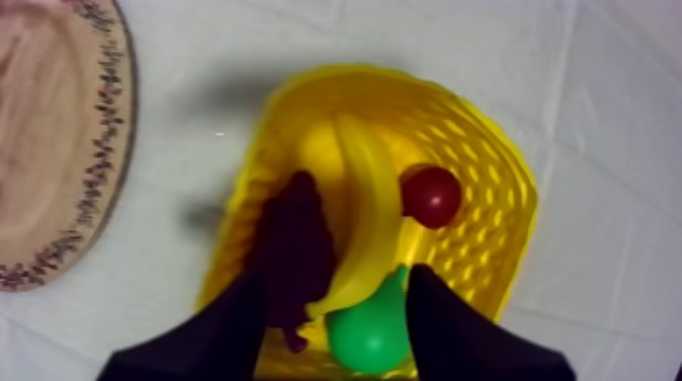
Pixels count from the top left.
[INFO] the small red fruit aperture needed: 1.7 in
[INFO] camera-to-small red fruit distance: 11.0 in
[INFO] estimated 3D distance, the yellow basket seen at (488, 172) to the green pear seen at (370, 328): 5.3 in
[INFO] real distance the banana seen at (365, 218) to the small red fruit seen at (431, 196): 2.0 in
